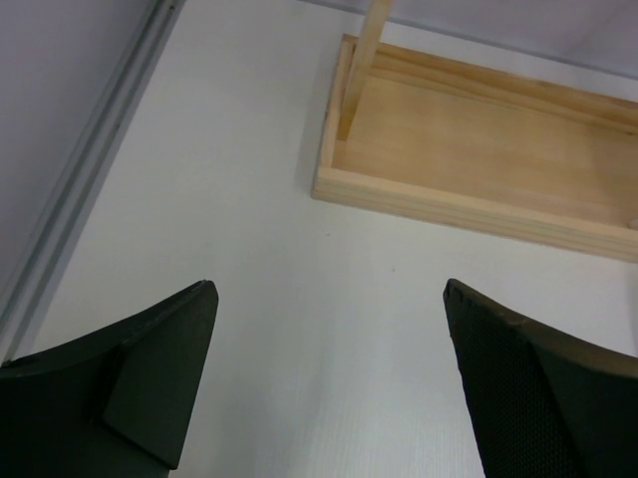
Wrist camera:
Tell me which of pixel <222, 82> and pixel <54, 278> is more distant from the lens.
Pixel <222, 82>
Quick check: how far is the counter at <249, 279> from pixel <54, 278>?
Around 20.3 cm
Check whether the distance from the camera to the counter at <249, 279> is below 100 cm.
Yes
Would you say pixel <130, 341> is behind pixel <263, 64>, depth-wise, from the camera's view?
No
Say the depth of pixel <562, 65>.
Around 65.0 cm
